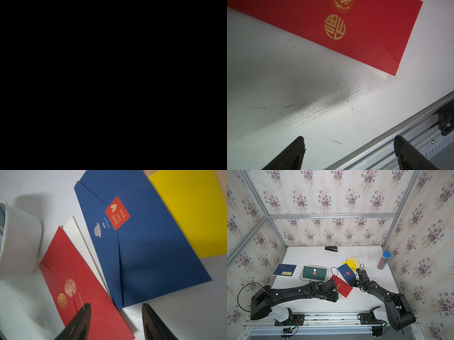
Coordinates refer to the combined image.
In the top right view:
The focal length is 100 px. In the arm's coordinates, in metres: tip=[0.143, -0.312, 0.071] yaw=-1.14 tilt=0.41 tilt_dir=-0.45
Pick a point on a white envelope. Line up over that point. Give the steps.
White envelope: at (379, 72)
Going straight down, the gripper lands at: (339, 111)
Gap right in the image ≈ 0.066 m
Gap up in the image ≈ 0.053 m
Image right, in the arm's axes = (cos(yaw), sin(yaw)) = (cos(-1.14), sin(-1.14)) = (0.418, -0.909)
Image up, in the arm's axes = (-sin(yaw), cos(yaw)) = (0.909, 0.418)
Move = gap right × image right + gap up × image up = 0.066 × (0.418, -0.909) + 0.053 × (0.909, 0.418) = (0.076, -0.038) m
New position = tip + move = (0.143, -0.312) + (0.076, -0.038) = (0.219, -0.350) m
Distance to move = √(0.076² + (-0.038)²) = 0.085 m
Lined up already (within 0.02 m)? 0.085 ≥ 0.02, so no
